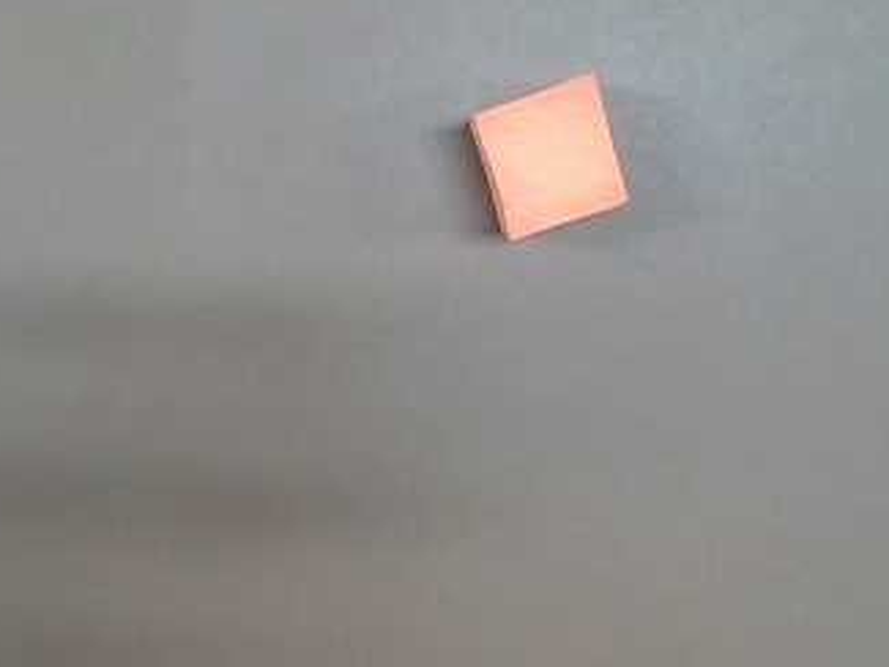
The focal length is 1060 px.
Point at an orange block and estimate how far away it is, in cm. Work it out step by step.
Position in the image: (548, 157)
Edges: (531, 95), (571, 220)
Apparent size = √((571 − 531)² + (220 − 95)²) = 131 px
Physical size ≈ 6.2 cm
Distance = focal length × physical size / apparent size = 1060 × 6.2 / 131 = 50.2 cm
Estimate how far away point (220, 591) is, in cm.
62.0
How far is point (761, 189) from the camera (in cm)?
55.1
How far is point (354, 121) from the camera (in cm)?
55.1
